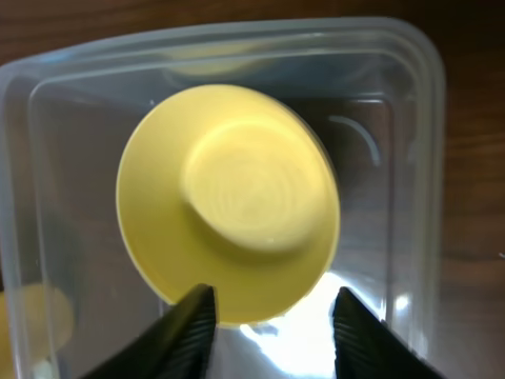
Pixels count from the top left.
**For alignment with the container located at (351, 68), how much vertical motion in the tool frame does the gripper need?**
Up by 53 mm

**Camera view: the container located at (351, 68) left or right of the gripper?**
Right

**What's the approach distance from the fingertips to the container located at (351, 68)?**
Approximately 127 mm

